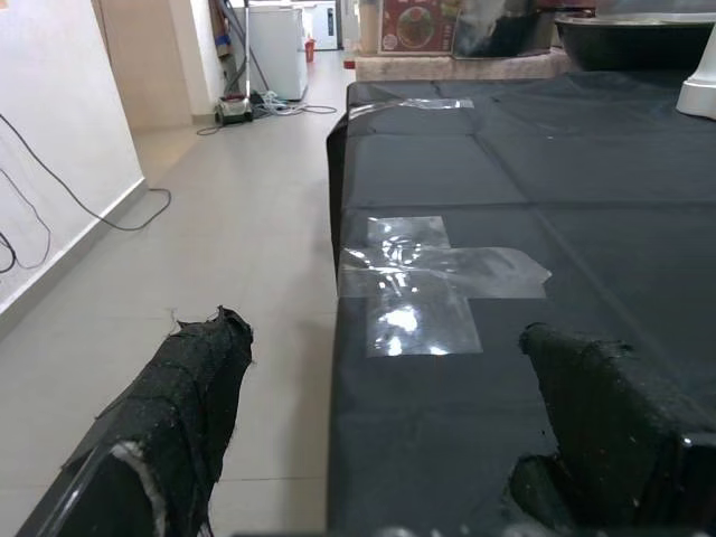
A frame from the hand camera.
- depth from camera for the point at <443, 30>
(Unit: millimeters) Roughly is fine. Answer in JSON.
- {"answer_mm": 1129}
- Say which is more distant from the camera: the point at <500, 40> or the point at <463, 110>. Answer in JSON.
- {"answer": "point at <500, 40>"}
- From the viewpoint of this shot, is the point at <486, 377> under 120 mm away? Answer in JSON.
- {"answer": false}
